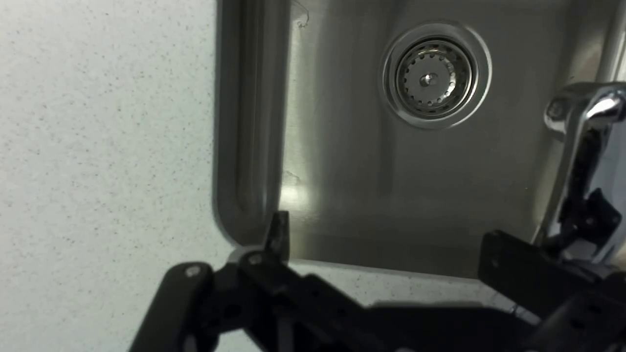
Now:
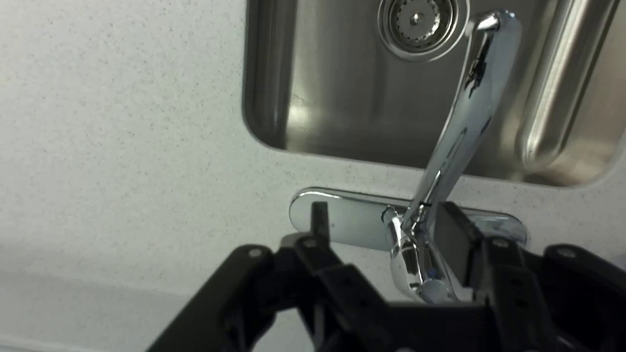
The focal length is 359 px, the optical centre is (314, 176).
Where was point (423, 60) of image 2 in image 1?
[441, 127]
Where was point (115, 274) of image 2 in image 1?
out of view
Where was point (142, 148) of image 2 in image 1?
[84, 259]
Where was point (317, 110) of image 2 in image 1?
[315, 190]
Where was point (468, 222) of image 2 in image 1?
on the gripper
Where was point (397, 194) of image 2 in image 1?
hidden
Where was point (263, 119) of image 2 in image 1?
[248, 205]
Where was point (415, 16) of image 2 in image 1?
[427, 77]
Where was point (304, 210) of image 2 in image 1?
hidden
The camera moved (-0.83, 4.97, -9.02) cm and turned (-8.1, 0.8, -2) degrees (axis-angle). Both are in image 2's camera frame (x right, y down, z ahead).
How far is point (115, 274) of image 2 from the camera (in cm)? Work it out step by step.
Same point in image 1: out of view, so can't triangulate
Estimated depth ≈ 45.1 cm
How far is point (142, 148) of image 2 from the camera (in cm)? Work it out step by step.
Same point in image 1: (84, 259)
Lens distortion: small
With the camera's turn undone = (84, 259) rotated by (8.1, -0.8, 2) degrees = (80, 199)
Parallax in x = 80 − 142 = -62 px
Pixels from centre = 80 − 314 = -234 px
Depth = (focal length × move right − pixels from centre × move ahead) ÷ parallax = (359 × (-0.83) − (-234) × (-9.02)) ÷ (-62) = (-297.97 − 2110.68) ÷ (-62) = -2408.65 ÷ (-62) = 38.8 cm
